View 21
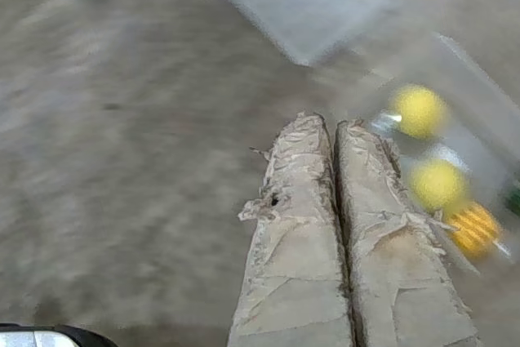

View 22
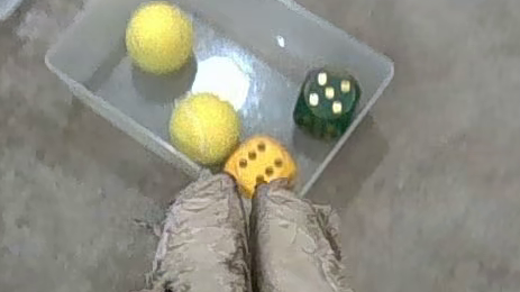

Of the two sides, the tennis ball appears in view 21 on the right.
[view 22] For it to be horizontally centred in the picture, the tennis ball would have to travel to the right.
